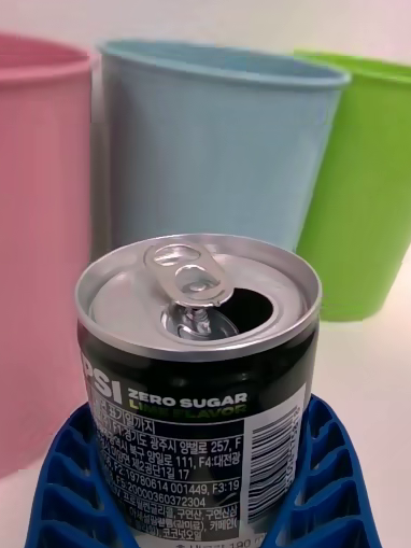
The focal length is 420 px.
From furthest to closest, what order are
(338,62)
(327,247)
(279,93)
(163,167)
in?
(338,62), (327,247), (163,167), (279,93)

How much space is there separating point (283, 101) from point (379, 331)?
268mm

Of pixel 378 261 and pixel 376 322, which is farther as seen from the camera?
pixel 376 322

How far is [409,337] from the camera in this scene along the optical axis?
0.403 meters

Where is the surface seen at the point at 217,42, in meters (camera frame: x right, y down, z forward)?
(0.011, -0.202, 0.362)

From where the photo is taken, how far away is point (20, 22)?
281 mm

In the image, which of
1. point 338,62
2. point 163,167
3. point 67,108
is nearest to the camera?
point 67,108

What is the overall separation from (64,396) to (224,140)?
0.586 feet

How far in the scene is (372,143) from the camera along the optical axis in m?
0.318

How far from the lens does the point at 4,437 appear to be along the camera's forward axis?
232mm

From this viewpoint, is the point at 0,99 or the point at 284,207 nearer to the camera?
the point at 0,99

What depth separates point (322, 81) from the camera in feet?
0.747

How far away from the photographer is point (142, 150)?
24.7 cm

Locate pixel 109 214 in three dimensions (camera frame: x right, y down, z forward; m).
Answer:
(-0.068, -0.042, 0.300)

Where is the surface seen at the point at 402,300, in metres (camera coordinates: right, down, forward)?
(0.215, 0.029, 0.459)

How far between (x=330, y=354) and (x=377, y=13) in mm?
363

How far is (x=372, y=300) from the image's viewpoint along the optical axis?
1.357ft

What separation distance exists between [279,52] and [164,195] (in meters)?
0.240

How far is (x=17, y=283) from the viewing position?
0.191m

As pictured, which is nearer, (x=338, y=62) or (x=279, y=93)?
(x=279, y=93)

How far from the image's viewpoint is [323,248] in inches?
14.73

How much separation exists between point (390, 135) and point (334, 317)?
0.586ft

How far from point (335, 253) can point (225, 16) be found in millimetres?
225
